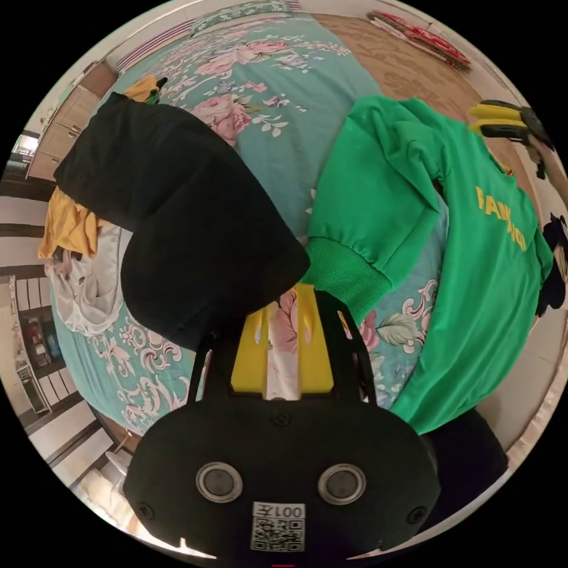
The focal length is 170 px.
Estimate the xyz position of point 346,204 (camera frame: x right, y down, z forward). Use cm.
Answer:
(7.3, -9.3, 17.8)

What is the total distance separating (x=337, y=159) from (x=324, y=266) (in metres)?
0.142

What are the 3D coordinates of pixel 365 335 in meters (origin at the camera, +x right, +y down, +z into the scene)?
(0.104, 0.065, 0.198)

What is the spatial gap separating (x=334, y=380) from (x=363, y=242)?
6.23 inches

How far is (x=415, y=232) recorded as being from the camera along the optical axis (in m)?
0.171

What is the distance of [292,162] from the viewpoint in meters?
0.190

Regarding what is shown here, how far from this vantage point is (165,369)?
8.66 inches

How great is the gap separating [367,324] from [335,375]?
0.519 feet

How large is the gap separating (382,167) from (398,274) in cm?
15.0

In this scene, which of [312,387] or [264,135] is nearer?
[312,387]

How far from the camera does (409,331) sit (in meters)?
0.192

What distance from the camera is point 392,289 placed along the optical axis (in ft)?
0.579

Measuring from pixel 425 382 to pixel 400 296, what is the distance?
141mm

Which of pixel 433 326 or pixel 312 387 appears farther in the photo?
pixel 433 326

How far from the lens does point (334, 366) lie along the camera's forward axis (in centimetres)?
6.8

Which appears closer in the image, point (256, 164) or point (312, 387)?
point (312, 387)

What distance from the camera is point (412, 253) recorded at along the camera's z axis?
0.172m

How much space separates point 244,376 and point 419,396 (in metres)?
0.277

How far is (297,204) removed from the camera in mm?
193

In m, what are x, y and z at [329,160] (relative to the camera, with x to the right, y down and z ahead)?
(0.058, -0.158, 0.181)

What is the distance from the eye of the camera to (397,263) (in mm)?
172
